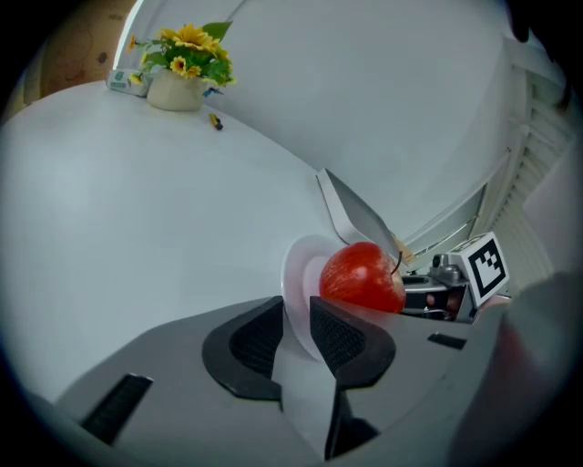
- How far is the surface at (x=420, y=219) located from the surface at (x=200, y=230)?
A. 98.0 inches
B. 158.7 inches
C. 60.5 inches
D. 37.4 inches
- C
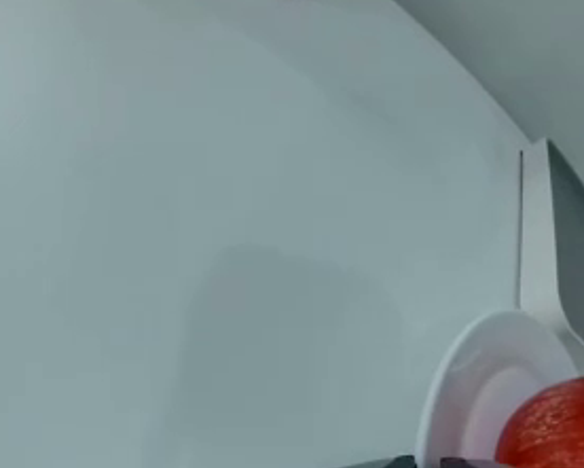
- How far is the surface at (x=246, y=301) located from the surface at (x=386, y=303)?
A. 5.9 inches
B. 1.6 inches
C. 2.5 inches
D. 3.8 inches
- C
